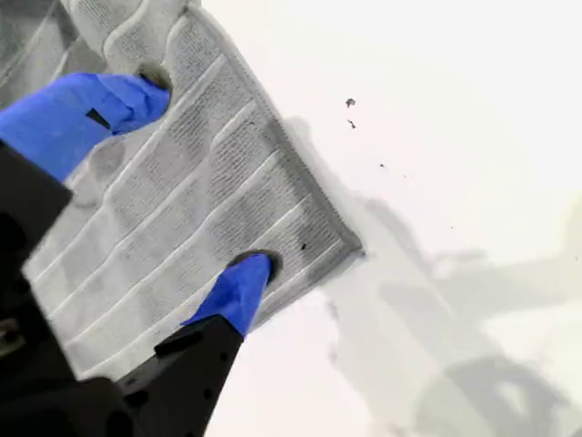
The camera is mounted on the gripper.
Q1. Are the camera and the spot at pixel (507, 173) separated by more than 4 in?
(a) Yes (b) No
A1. (a) Yes

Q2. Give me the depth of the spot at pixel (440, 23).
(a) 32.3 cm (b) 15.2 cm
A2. (b) 15.2 cm

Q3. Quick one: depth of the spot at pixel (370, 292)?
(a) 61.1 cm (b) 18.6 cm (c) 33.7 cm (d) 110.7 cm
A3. (b) 18.6 cm

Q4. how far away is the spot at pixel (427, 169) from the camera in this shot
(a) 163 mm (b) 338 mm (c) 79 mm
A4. (a) 163 mm

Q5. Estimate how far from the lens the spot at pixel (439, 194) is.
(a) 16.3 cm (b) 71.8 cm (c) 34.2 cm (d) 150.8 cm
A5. (a) 16.3 cm

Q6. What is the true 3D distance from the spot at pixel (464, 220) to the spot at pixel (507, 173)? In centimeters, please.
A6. 2.3 cm.

